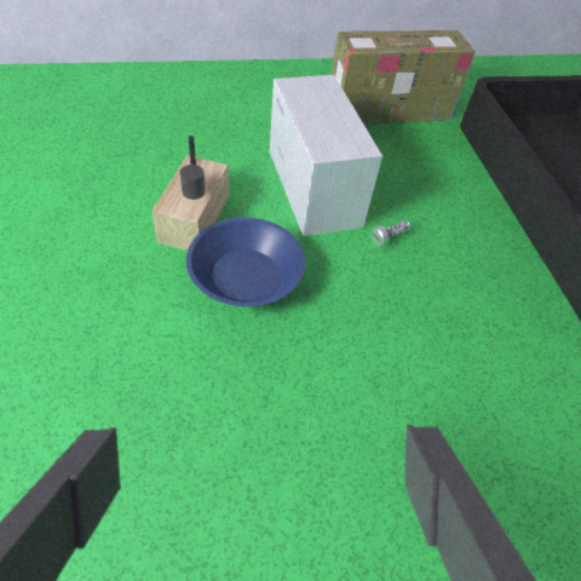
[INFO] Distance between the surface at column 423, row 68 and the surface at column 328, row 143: 16.9 cm
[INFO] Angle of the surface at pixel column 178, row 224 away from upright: 1 degree
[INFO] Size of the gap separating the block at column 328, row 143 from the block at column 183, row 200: 4.7 cm
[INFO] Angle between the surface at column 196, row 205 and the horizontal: 2 degrees
